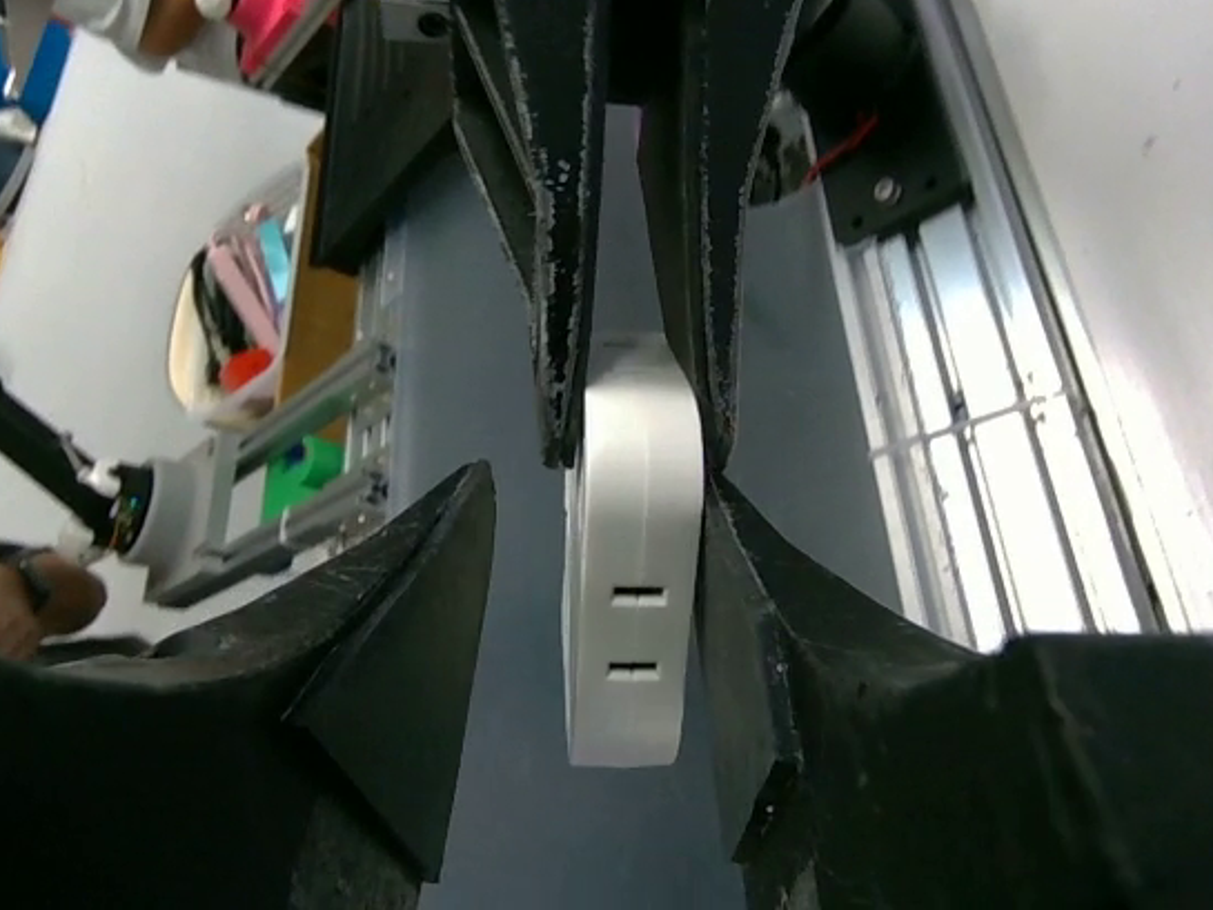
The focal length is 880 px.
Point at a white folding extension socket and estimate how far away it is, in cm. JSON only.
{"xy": [635, 481], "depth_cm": 12.7}
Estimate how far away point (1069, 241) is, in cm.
37.1
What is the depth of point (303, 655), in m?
0.070
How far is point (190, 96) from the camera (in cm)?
185.3
